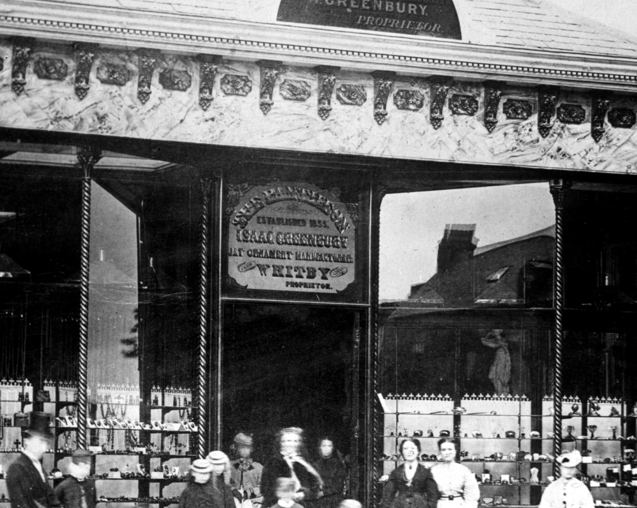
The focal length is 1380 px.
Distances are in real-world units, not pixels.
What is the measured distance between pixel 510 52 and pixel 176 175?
3.45 meters

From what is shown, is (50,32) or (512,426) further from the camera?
(512,426)

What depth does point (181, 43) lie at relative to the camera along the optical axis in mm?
12355

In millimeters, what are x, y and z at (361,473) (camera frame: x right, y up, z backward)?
(421, -2141, -13423)

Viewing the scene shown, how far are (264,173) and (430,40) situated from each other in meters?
2.02

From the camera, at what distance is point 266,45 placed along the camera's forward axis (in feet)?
41.4

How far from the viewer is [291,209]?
13364 mm

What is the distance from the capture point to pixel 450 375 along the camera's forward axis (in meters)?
14.0

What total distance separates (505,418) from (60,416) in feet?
14.9

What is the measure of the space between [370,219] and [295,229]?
2.60ft

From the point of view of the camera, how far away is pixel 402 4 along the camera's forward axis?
1321 cm

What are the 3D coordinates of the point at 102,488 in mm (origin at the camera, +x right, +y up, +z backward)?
(-1994, -2163, -12649)

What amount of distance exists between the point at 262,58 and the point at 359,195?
1792 mm

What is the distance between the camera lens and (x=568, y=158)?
13849mm

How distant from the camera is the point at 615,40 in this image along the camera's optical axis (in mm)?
13881

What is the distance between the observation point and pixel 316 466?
1330 cm

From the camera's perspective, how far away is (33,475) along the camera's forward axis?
10.1m

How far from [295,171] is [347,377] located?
209 centimetres

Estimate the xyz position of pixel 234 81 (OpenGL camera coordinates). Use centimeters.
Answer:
(-78, 160, -1273)
